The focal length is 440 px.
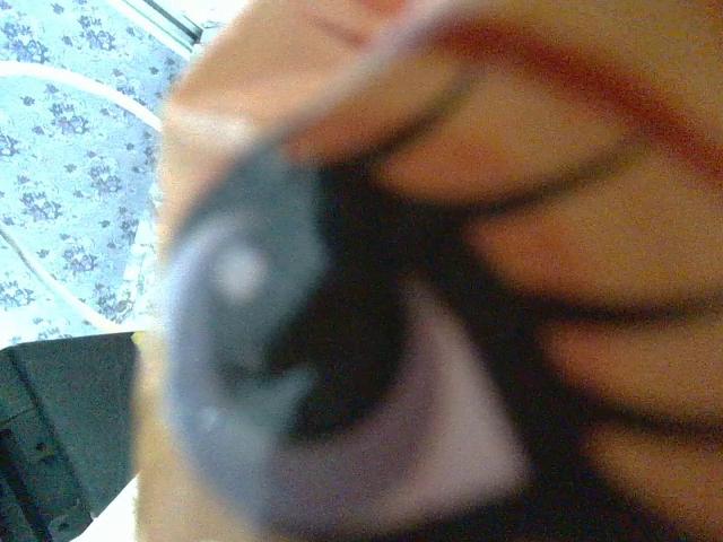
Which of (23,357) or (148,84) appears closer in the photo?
(23,357)

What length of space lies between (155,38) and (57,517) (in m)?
0.67

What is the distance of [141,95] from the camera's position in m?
0.63

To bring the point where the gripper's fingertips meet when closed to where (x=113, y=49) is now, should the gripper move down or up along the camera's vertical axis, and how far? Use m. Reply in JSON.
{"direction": "up", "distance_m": 0.332}

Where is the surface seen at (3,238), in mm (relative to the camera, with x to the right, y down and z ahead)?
(-434, -40, 528)

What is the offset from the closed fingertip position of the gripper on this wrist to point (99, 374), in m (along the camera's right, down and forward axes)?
(-0.087, -0.002, 0.049)

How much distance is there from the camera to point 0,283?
53.5cm

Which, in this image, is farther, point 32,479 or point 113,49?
point 113,49

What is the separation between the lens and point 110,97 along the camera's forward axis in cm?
59.2

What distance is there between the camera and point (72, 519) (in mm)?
139

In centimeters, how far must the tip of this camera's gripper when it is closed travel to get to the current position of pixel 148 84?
69.3

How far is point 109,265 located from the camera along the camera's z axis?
64.2cm

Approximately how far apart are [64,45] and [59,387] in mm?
574

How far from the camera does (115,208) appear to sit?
2.073ft

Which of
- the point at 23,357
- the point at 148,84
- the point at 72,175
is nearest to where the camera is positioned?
the point at 23,357

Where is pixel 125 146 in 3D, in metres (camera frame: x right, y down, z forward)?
(-0.338, -0.179, 0.625)

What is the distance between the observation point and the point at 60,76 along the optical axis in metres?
0.54

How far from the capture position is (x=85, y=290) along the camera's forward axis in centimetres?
62.1

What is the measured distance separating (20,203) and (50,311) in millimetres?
147

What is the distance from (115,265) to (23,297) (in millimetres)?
122

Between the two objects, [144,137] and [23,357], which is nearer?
[23,357]

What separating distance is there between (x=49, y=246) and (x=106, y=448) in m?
0.55

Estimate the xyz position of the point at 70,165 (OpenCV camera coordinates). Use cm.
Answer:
(-38.2, -13.9, 57.1)

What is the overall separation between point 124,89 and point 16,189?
0.19m

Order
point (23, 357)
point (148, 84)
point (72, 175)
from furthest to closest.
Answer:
point (148, 84) > point (72, 175) > point (23, 357)

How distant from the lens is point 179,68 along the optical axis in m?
0.67
